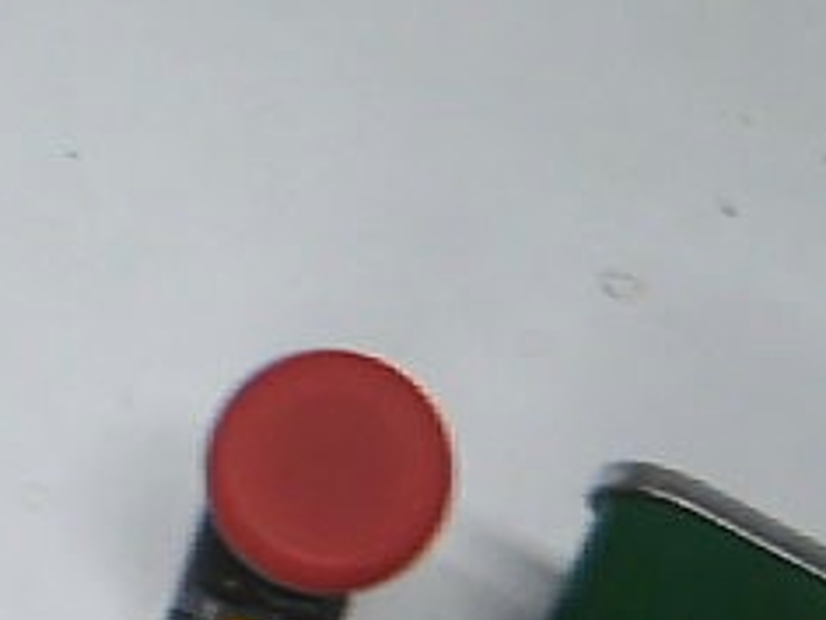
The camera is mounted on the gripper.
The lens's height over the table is 31.9 cm.
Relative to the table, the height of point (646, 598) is 6.9 cm.
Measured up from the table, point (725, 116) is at 0.0 cm.
